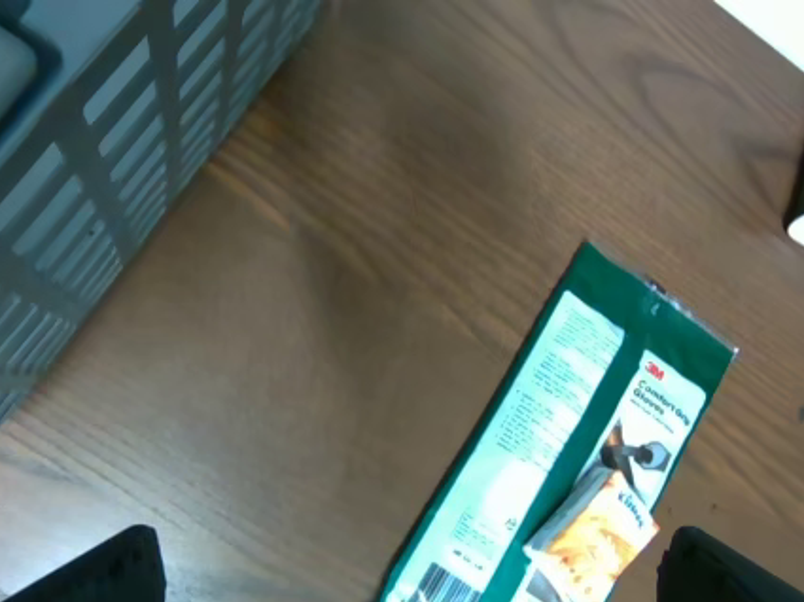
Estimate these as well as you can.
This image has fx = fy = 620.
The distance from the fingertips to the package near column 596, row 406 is 0.332m.
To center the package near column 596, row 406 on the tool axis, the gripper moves 0.119m to the right and 0.144m down.
